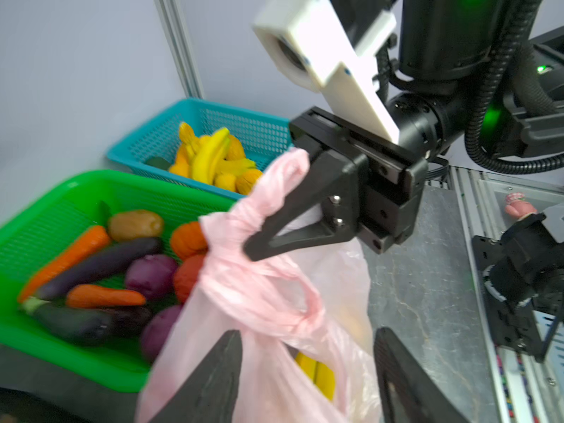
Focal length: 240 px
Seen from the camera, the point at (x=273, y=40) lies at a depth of 10cm.
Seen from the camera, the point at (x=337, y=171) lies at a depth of 13cm.
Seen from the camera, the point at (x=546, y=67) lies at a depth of 15cm.
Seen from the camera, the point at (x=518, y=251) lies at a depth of 31cm.
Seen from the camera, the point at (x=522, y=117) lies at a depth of 14cm.
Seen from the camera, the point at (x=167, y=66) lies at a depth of 62cm.
